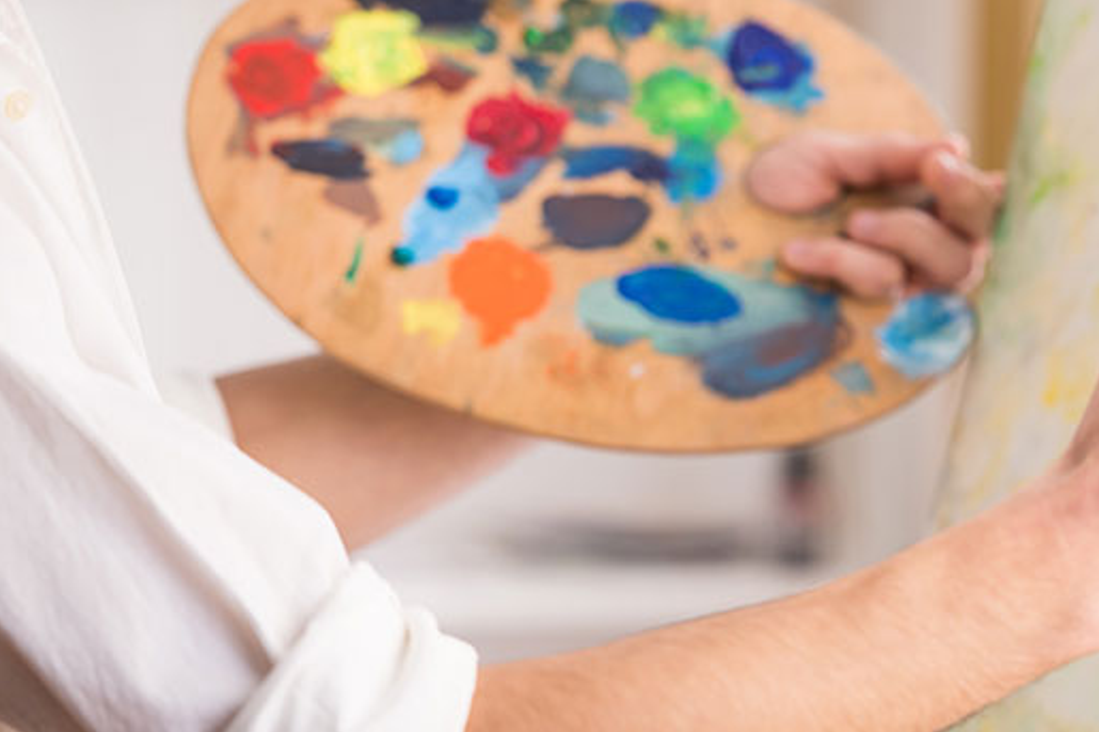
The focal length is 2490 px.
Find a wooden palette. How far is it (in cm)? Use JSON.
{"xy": [553, 188], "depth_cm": 103.9}
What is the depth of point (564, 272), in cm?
102.1
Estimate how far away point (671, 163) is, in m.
1.059
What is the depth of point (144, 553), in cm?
70.9
